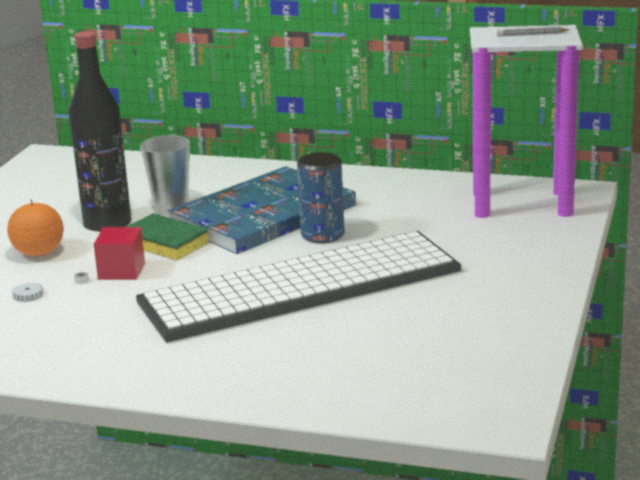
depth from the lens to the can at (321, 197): About 2.00 m from the camera.
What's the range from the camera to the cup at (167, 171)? 2.12 m, roughly.
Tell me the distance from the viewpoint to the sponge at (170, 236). It's roughly 2.03 m from the lens.
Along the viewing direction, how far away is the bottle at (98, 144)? 2.06 m or so.
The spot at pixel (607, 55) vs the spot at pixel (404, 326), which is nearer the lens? The spot at pixel (404, 326) is closest.
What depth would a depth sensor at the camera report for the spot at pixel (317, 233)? Looks like 2.03 m.
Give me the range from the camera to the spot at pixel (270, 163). 2.34 m, roughly.
